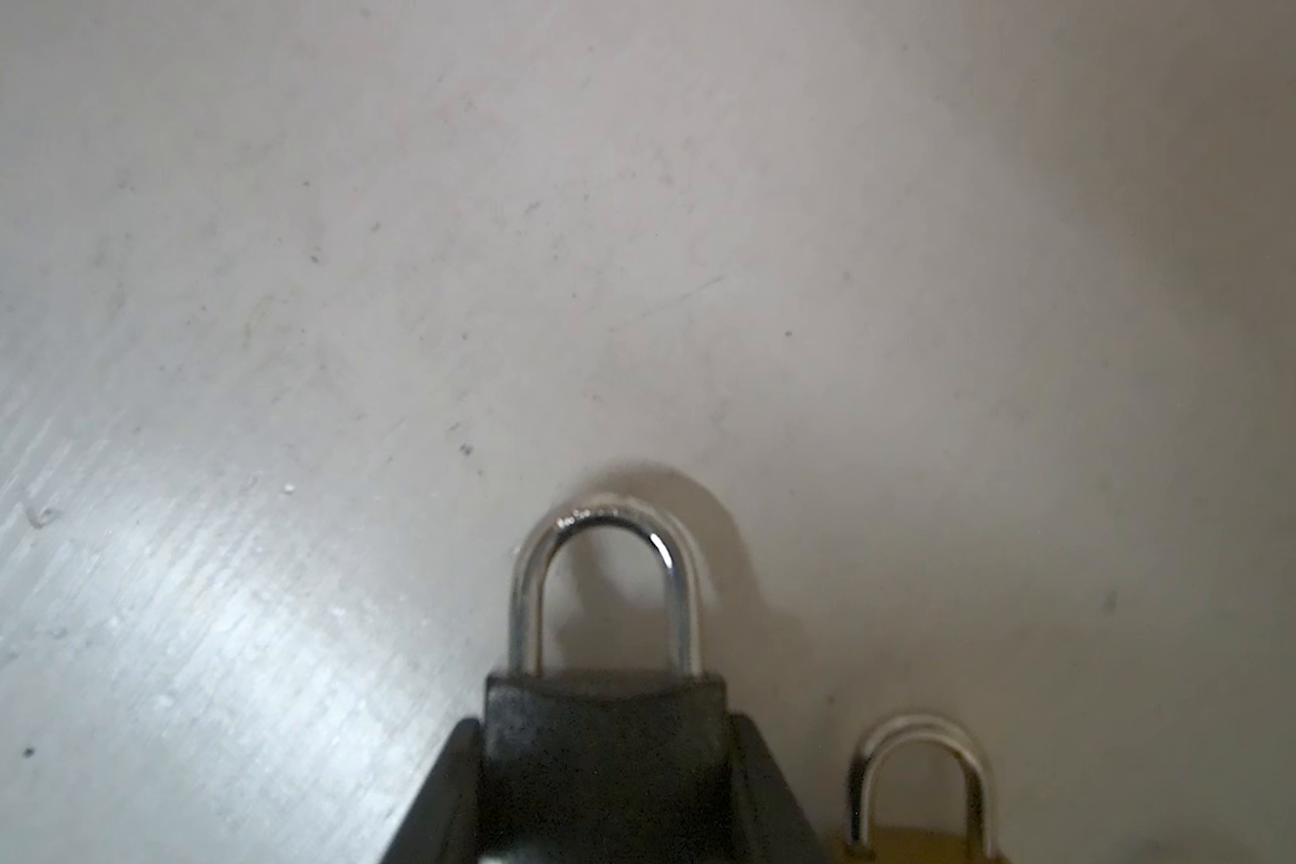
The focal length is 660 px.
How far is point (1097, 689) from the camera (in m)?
0.096
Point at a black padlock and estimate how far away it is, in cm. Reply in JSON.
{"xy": [605, 784], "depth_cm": 8.0}
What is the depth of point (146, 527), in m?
0.104
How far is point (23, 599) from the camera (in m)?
0.105
